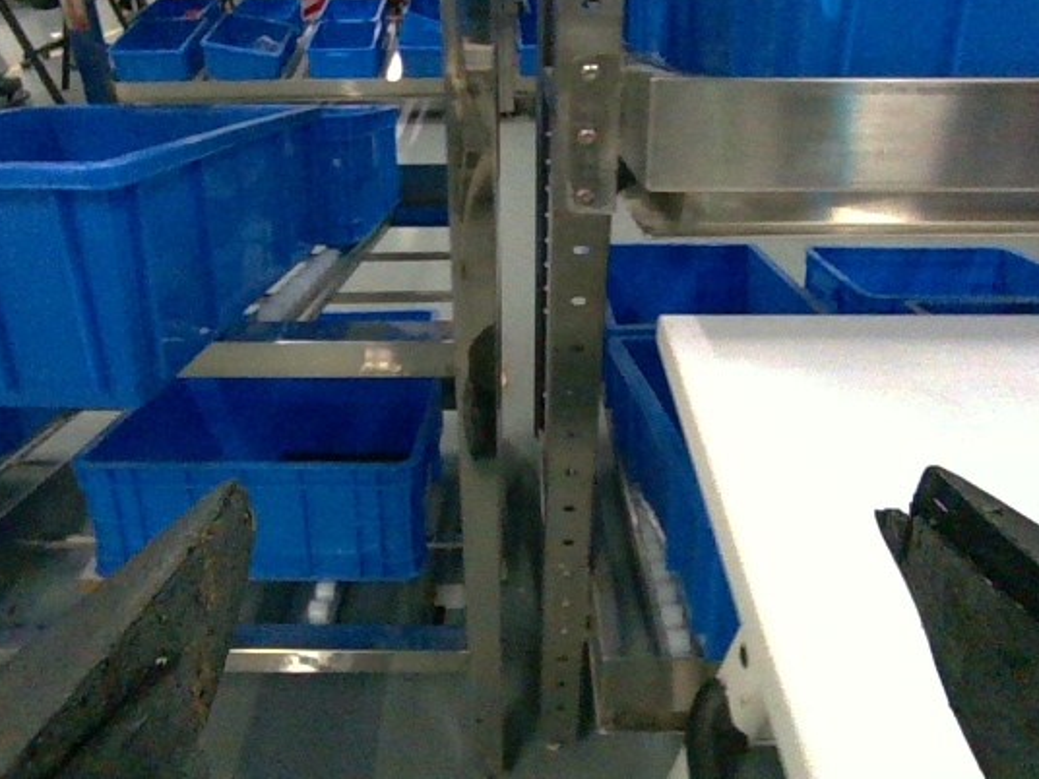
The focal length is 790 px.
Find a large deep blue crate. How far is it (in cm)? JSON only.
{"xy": [648, 440], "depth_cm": 92.3}
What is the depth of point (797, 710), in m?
0.315
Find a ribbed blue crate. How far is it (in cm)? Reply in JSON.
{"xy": [316, 526], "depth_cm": 96.0}
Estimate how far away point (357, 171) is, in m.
1.009
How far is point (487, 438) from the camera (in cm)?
74.5
